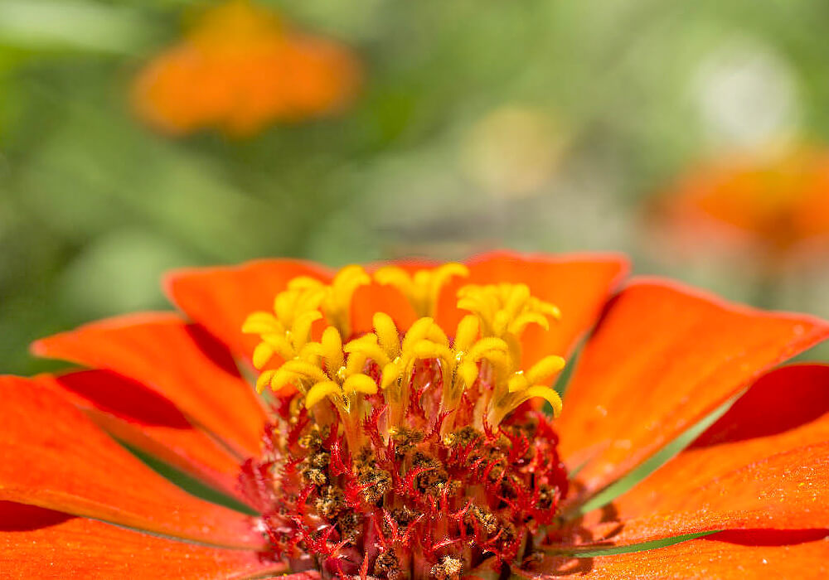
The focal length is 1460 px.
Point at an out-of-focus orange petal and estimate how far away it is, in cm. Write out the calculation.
Position in the image: (170, 370)
Edges: (42, 339), (264, 415)
Size in the image = sqrt((264 - 42)^2 + (415 - 339)^2) = 235 px
True size: about 1.4 cm
Distance = focal length * true size / size in the image = 1460 * 1.4 / 235 = 8.7 cm
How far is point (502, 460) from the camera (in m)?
0.076
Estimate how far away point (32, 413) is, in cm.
7.7
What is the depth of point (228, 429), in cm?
8.6
